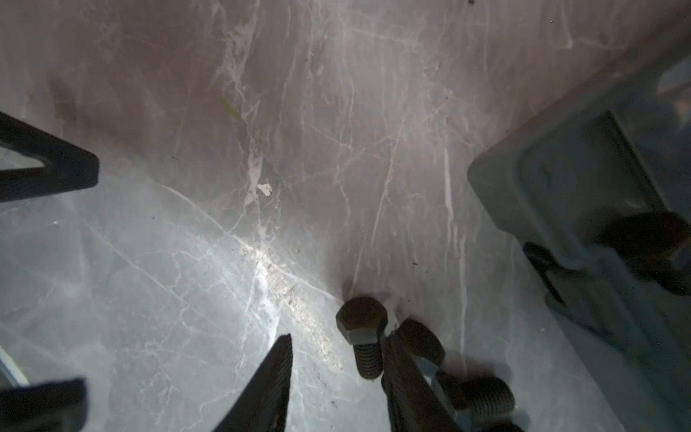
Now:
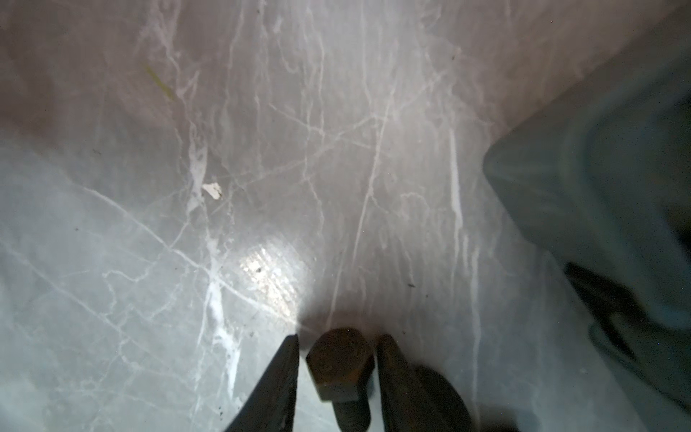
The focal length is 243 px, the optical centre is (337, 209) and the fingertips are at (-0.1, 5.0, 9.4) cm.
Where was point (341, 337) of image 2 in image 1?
[362, 302]
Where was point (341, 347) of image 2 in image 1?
[362, 308]
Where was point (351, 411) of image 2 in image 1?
[369, 355]
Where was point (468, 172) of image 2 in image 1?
[457, 179]
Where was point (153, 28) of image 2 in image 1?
[226, 68]
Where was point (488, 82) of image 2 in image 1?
[471, 115]
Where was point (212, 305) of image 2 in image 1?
[259, 279]
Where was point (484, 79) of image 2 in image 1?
[468, 114]
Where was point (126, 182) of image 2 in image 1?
[196, 182]
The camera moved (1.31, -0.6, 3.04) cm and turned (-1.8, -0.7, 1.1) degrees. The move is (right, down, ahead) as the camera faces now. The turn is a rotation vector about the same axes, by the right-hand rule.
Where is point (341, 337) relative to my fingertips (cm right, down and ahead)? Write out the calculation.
Same point in image 1: (362, 302)
Lens distortion: small
Corrected for the turn = (362, 302) rotated by (1.8, 0.7, -1.1) degrees = (366, 293)
Disparity in y = 293 - 337 = -44 px
Pixels from centre = 293 - 209 = 84 px
Depth = (focal length * move down - pixels from centre * move ahead) / disparity = (243 * (-0.6) - 84 * 3.04) / (-44) = (-145.8 - 255.36) / (-44) = -401.16 / (-44) = 9.1 cm
Right of the camera ≈ 0.1 cm
Down from the camera ≈ 4.5 cm
Offset = (right, down, depth) - fingertips = (0.1, 4.5, 9.1) - (-0.1, 5.0, 9.4) = (0.2, -0.5, -0.3) cm
If I closed now, would that point be between the fingertips? yes
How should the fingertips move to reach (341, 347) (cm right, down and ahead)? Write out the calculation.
Same point in image 1: (362, 308)
Lens distortion: small
Corrected for the turn = (362, 308) rotated by (1.8, 0.7, -1.1) degrees = (366, 299)
Disparity in y = 299 - 347 = -48 px
Pixels from centre = 299 - 209 = 90 px
Depth = (focal length * move down - pixels from centre * move ahead) / disparity = (243 * (-0.6) - 90 * 3.04) / (-48) = (-145.8 - 273.6) / (-48) = -419.4 / (-48) = 8.7 cm
Right of the camera ≈ 0.1 cm
Down from the camera ≈ 4.7 cm
Offset = (right, down, depth) - fingertips = (0.1, 4.7, 8.7) - (-0.1, 5.0, 9.4) = (0.2, -0.3, -0.7) cm
If I closed now, would that point be between the fingertips? yes
